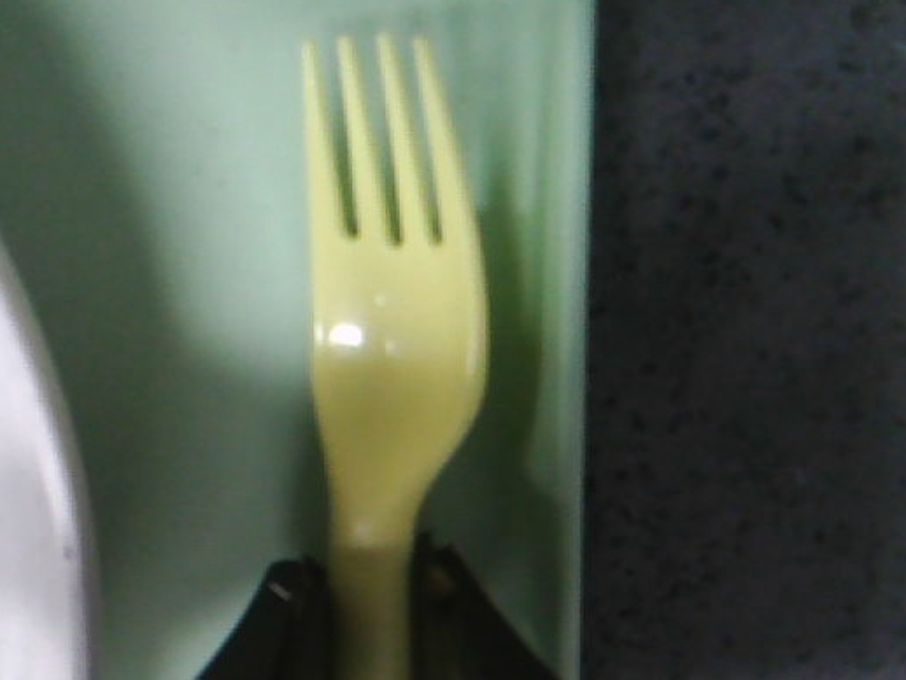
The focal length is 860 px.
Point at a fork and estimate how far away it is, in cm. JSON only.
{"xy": [398, 358], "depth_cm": 10.3}
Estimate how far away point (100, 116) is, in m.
0.113
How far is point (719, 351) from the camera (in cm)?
11.6
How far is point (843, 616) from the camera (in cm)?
12.4
